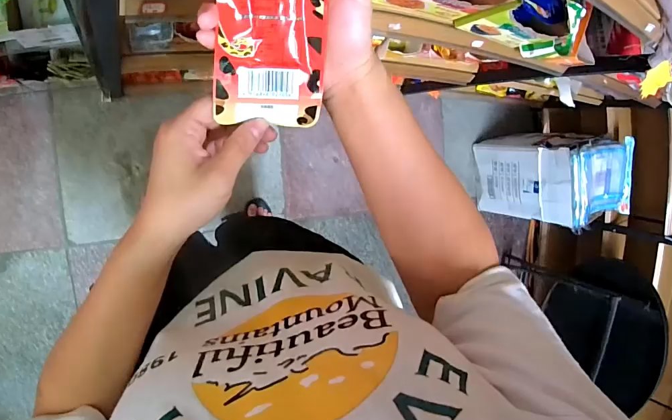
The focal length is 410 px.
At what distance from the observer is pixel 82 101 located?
0.985 metres

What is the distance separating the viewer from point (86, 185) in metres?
1.008

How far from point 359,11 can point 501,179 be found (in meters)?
1.550

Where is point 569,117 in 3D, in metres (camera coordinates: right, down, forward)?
(1.439, -0.525, 2.156)

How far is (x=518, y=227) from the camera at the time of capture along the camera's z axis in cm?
202.9

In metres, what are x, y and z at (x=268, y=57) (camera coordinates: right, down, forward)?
(-0.042, -0.101, 0.259)

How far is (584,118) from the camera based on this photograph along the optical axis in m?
2.160

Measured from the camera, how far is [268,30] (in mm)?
248

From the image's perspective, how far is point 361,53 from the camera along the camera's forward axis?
0.869ft

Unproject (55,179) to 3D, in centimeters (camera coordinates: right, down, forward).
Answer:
(-79.3, -8.8, 98.0)

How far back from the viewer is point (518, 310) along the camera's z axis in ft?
0.874

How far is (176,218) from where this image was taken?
0.259 m

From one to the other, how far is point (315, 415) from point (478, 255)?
0.177 metres

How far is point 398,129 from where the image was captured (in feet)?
0.946
